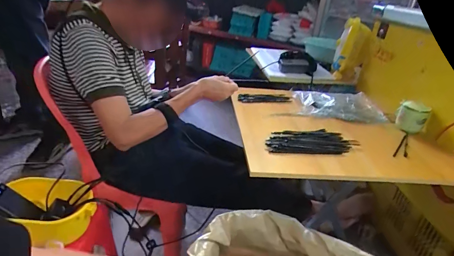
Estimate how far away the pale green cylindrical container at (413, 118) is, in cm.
109.2
